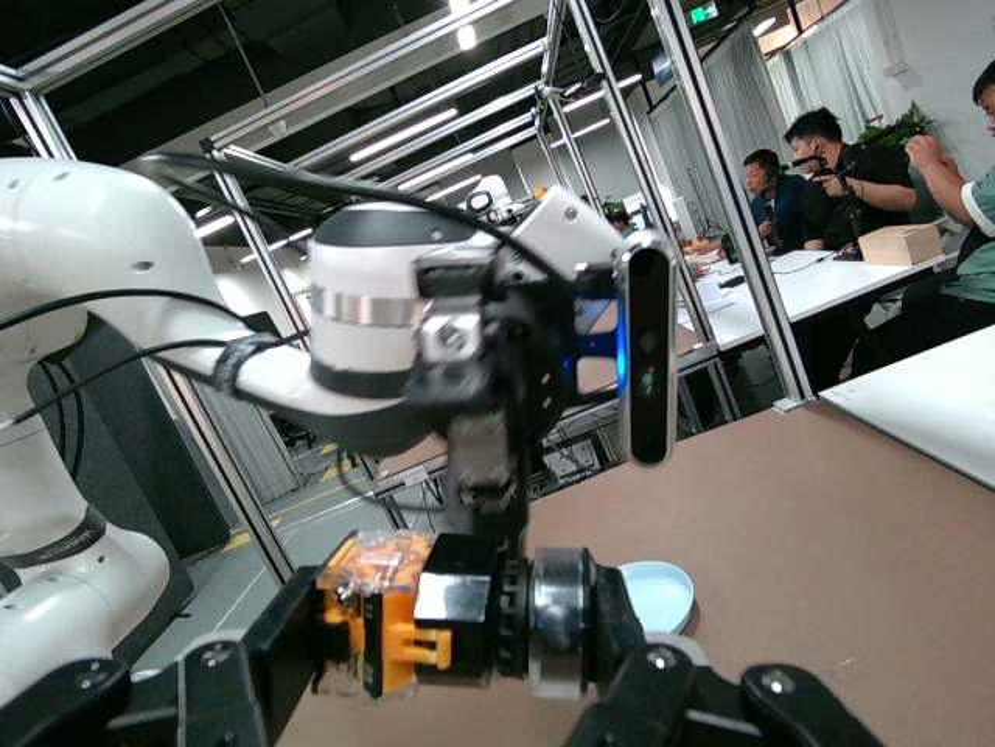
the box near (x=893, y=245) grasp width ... 0.115 m
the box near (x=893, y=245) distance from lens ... 1.880 m
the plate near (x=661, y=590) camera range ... 0.812 m
